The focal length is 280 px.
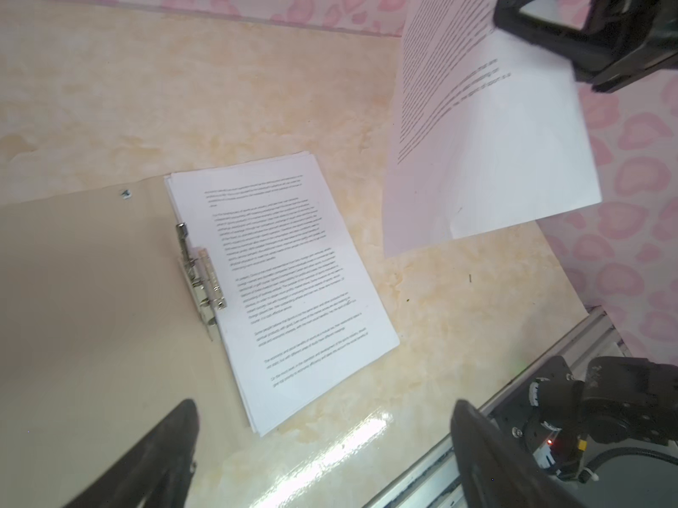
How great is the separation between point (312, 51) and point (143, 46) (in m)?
0.289

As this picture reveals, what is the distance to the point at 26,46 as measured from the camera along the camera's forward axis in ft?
1.092

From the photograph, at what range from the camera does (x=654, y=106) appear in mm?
528

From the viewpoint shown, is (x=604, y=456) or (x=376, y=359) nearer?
(x=376, y=359)

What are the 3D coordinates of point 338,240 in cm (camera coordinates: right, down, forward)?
(-0.3, -1.8, 42.1)

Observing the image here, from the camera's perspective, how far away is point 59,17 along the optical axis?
363 millimetres

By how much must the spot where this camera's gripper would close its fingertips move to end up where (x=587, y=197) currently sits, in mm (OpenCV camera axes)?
(164, -84, 98)

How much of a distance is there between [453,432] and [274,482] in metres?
0.274

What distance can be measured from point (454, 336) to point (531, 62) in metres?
0.350

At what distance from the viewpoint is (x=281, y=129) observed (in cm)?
45.2

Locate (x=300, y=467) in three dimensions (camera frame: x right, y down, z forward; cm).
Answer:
(-4.2, 21.4, 30.5)

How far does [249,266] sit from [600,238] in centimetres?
70.8

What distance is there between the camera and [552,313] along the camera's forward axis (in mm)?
568

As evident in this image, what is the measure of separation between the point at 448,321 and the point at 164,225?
42.0 cm

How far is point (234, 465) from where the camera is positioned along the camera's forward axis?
281 mm

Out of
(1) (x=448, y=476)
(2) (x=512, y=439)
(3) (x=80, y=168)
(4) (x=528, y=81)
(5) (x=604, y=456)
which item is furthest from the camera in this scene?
(5) (x=604, y=456)

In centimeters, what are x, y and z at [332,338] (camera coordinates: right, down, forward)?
(-1.0, 10.1, 36.6)

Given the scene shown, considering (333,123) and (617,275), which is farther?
(617,275)

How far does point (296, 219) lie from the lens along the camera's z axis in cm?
40.4

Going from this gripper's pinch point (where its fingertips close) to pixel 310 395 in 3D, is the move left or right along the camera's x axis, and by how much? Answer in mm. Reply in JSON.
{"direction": "left", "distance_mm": 28}

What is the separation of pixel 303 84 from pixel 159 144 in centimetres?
27.0

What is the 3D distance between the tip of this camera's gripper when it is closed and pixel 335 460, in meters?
0.282

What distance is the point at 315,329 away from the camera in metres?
0.361

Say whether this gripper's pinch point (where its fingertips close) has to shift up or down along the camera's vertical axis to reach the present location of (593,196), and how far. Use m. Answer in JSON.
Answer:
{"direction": "up", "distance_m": 0.085}

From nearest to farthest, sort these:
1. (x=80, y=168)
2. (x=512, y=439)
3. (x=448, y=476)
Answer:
(x=80, y=168) < (x=448, y=476) < (x=512, y=439)

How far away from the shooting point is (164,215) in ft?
1.088

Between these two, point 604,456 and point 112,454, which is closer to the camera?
point 112,454
